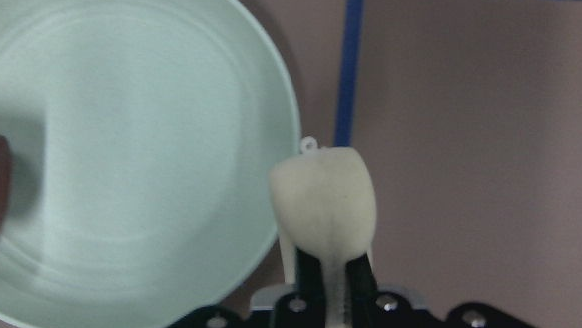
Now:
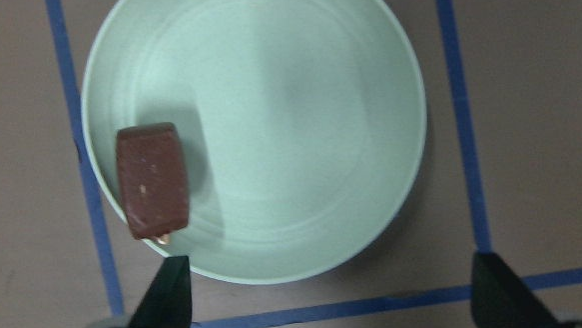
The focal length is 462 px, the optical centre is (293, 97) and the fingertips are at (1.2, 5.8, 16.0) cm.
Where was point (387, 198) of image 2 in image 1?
[231, 269]
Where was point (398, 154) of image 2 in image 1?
[255, 224]
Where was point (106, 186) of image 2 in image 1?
out of view
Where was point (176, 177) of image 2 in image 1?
out of view
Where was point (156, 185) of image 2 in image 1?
out of view
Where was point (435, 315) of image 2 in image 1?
out of view
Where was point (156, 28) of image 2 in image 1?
[20, 22]
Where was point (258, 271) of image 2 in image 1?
[64, 321]
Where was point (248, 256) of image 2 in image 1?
[59, 301]
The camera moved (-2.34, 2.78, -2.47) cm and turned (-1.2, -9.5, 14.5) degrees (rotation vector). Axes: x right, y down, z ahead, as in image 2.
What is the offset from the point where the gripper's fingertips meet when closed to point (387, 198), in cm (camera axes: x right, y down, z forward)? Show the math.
Same point in image 1: (231, 269)
Lens distortion: small
Corrected for the turn = (231, 269) rotated by (1.2, 9.5, -14.5) degrees = (351, 258)
Shift in y = 258 - 198 = 60 px
Pixels from centre = 258 - 97 = 161 px
Depth = (focal length * move down - pixels from centre * move ahead) / shift = (462 * 2.78 - 161 * (-2.47)) / 60 = (1284.36 - (-397.67)) / 60 = 1682.03 / 60 = 28.0 cm
Right of the camera = (x - centre x) * depth / focal length = (387 - 293) * 28.0 / 462 = 5.7 cm
Down from the camera = (y - centre y) * depth / focal length = (198 - 97) * 28.0 / 462 = 6.1 cm
From the fingertips = (right, down, depth) - fingertips = (5.7, 6.1, 28.0) - (1.2, 5.8, 16.0) = (4.5, 0.3, 12.0) cm
Would the fingertips close on that exact spot? no
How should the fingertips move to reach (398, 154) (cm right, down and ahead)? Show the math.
Same point in image 1: (255, 224)
Lens distortion: small
Corrected for the turn = (255, 224) rotated by (1.2, 9.5, -14.5) degrees = (363, 210)
Shift in y = 210 - 154 = 56 px
Pixels from centre = 210 - 97 = 113 px
Depth = (focal length * move down - pixels from centre * move ahead) / shift = (462 * 2.78 - 113 * (-2.47)) / 56 = (1284.36 - (-279.11)) / 56 = 1563.47 / 56 = 27.9 cm
Right of the camera = (x - centre x) * depth / focal length = (398 - 293) * 27.9 / 462 = 6.3 cm
Down from the camera = (y - centre y) * depth / focal length = (154 - 97) * 27.9 / 462 = 3.4 cm
From the fingertips = (right, down, depth) - fingertips = (6.3, 3.4, 27.9) - (1.2, 5.8, 16.0) = (5.1, -2.4, 11.9) cm
Would the fingertips close on that exact spot? no
